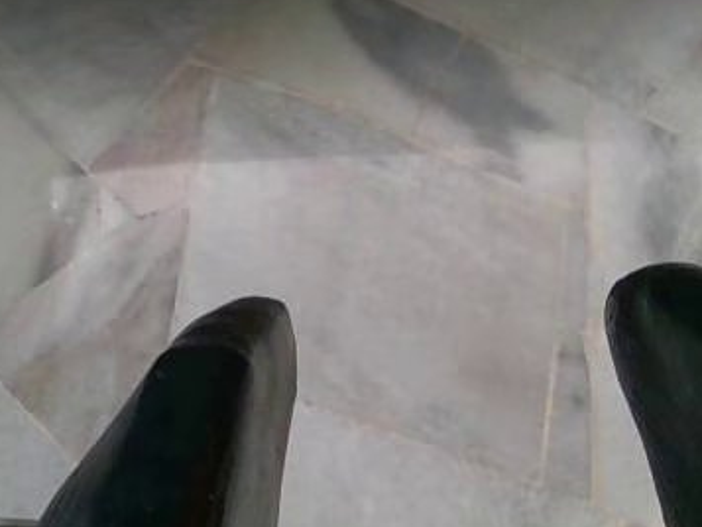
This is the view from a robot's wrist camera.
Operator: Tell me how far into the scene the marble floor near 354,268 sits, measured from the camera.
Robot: The camera sees the marble floor near 354,268 at a depth of 65.3 cm.
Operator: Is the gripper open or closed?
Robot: It's open
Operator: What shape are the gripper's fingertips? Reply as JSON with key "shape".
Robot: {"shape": "rounded"}
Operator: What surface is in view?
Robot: A stone-tiled floor
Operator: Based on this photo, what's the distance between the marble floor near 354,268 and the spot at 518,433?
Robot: The 3D distance between the marble floor near 354,268 and the spot at 518,433 comes to 19.4 cm.
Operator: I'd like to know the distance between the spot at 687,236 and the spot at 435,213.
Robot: Measured in 3D, the distance from the spot at 687,236 to the spot at 435,213 is 23.0 cm.
